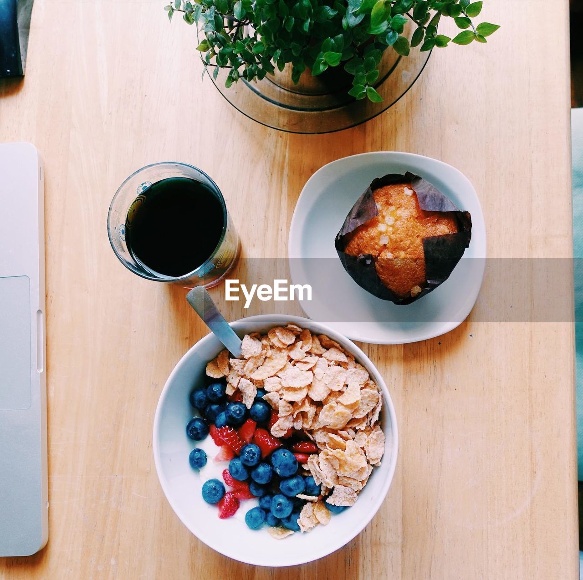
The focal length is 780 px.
- the white ceramic bowl at <193, 482> / the glass cup at <134, 197> distance: 16.1 cm
- the white ceramic bowl at <193, 482> observed depth: 42.7 cm
- the glass plant pot at <321, 95>–the muffin paper wrapper at <432, 246> distance: 10.2 cm
- estimated depth of the muffin paper wrapper: 41.8 cm
- point <500, 210> distance from viewpoint: 44.4 cm
- the glass plant pot camera distance: 42.7 cm
- estimated depth of the muffin at <402, 238>: 42.1 cm
- the bowl of cereal at <275, 440> distance from viewpoint: 42.0 cm
